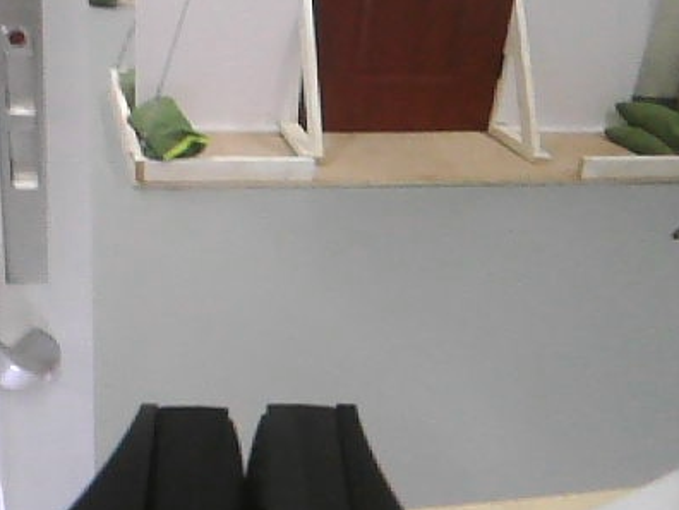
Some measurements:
Tell me how far it is between the spot at x=167, y=306 and the spot at x=439, y=191. (Unit: metres)
=> 1.23 metres.
how far away is the spot at x=211, y=454 from the spot at x=542, y=273
(Unit: metres)
=> 2.43 metres.
How far does the spot at x=347, y=370 sit from the spot at x=208, y=253? (Unit: metres)
=> 0.61 metres.
What's the camera-distance offset of the spot at x=167, y=306 beyond the spot at x=211, y=454? (Unit: metres)
=> 1.93 metres.
Find the distance between the spot at x=347, y=370 and the camera. (Unit: metres)
=> 1.90 metres.
So how far away from us is the spot at x=208, y=253 in this picture? (Unit: metres)
=> 2.31 metres.
Tell me how far into the scene the spot at x=398, y=279 sits, measured from the camera. (Unit: metres)
=> 2.32 metres.
What distance is the spot at x=439, y=191 from the camera at? (Unit: metres)
=> 2.93 metres.
